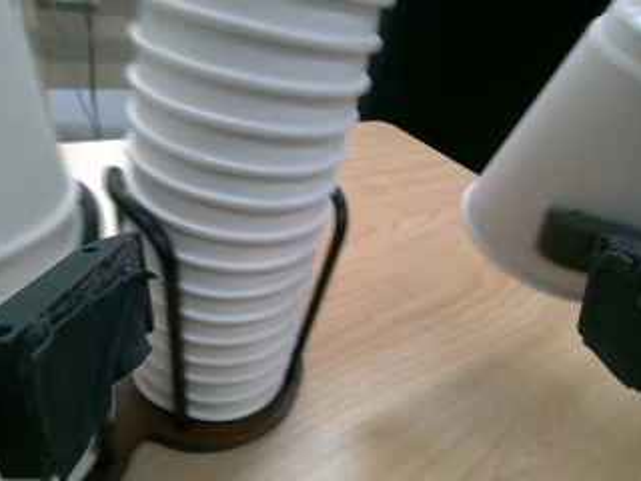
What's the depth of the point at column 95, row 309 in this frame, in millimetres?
Roughly 70 millimetres.
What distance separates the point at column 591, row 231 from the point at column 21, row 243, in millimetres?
Roughly 193 millimetres.
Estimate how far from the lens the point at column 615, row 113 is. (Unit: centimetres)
Roughly 15.3 centimetres.
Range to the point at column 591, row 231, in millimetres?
Roughly 166 millimetres.
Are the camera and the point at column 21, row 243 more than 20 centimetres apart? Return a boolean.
False
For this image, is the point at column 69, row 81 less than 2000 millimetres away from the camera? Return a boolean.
True
